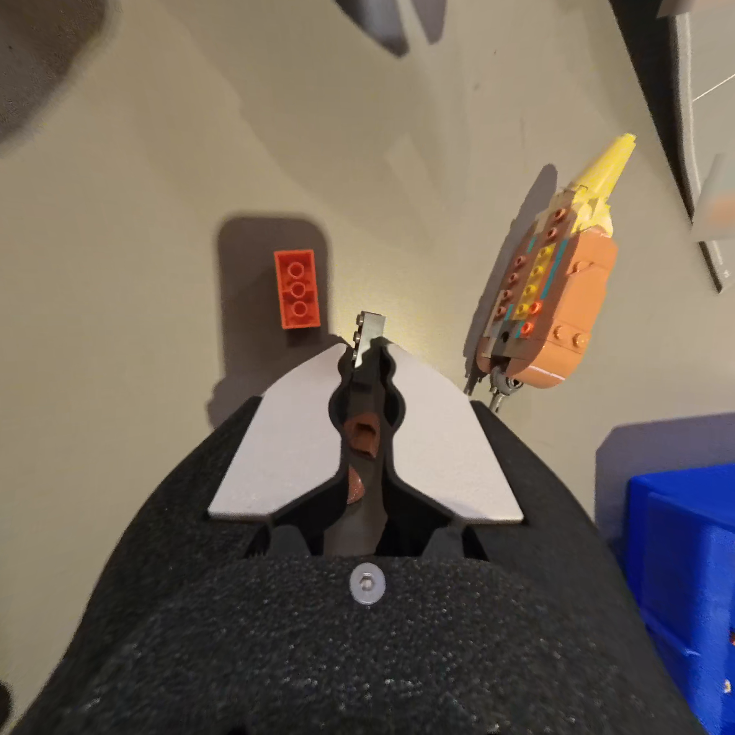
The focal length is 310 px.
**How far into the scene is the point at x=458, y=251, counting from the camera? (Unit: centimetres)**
14.8 cm from the camera.

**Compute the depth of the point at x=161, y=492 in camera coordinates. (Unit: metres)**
Around 0.067 m.

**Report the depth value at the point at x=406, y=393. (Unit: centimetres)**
The point at x=406, y=393 sits about 9.9 cm away.

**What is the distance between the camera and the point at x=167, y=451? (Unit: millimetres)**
Its depth is about 141 mm.

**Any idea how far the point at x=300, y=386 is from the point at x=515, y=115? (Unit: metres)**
Looks like 0.160 m.

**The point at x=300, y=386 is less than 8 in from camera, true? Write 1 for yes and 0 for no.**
1

